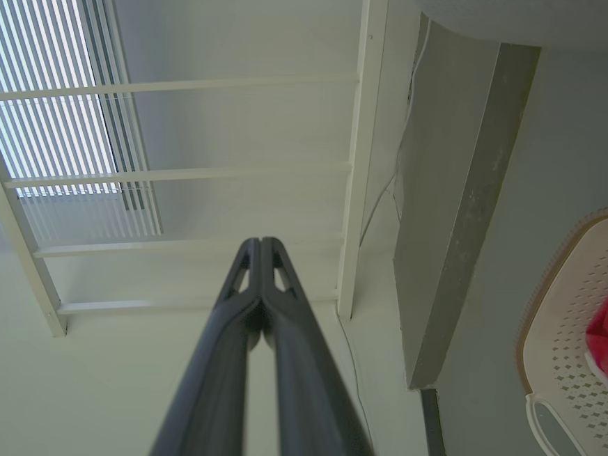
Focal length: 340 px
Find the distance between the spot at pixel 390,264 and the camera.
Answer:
Roughly 109.1 centimetres
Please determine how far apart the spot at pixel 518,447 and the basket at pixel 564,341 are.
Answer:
Roughly 36.1 centimetres
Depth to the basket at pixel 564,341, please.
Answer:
Roughly 47.6 centimetres
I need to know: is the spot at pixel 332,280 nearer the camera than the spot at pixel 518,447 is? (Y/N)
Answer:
N
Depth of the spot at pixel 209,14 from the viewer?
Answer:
Roughly 78.3 centimetres
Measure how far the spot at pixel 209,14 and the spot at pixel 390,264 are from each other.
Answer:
Roughly 85.7 centimetres
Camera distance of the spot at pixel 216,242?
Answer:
Roughly 84.8 centimetres
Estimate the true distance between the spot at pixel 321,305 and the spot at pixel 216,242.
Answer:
Roughly 37.5 centimetres
